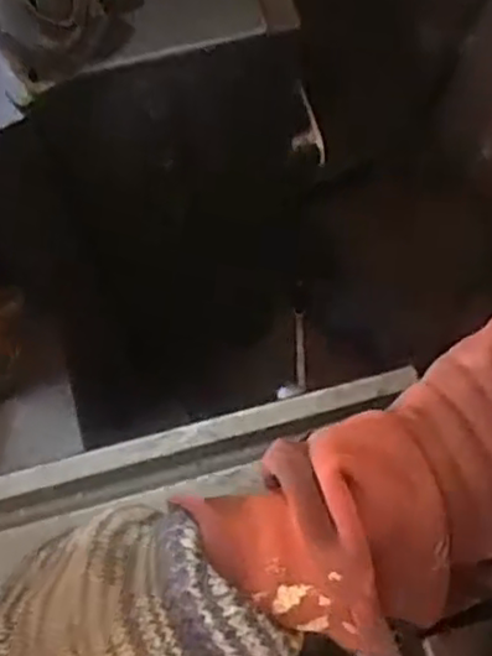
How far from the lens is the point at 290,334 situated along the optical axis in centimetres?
129.5

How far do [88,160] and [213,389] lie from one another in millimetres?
414

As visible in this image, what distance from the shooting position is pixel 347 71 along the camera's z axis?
1058mm

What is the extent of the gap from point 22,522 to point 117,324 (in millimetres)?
844

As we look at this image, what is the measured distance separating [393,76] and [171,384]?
570 mm

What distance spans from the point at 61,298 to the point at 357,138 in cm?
47.9

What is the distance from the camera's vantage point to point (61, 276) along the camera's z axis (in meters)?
1.16

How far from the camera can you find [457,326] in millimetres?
1256

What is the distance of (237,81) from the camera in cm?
103.5

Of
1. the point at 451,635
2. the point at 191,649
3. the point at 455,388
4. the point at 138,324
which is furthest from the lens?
the point at 138,324

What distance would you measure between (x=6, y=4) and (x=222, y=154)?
2.410 feet

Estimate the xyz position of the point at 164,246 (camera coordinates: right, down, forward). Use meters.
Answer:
(-0.121, -0.120, 1.197)

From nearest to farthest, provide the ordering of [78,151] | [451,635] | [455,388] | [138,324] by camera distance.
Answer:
[455,388], [451,635], [78,151], [138,324]

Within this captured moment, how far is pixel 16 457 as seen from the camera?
0.57 metres

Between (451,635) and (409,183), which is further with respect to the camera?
(409,183)

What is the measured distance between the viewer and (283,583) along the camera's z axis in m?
0.29

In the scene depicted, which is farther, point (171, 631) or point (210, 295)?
point (210, 295)

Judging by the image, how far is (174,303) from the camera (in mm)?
1244

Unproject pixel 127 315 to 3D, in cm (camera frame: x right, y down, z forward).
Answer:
(-18.2, -1.9, 123.0)

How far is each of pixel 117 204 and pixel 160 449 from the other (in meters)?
0.78

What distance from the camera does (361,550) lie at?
0.28 m

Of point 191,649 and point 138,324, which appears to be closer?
point 191,649

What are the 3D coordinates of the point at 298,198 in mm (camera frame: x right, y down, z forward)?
(76, -188, 1174)
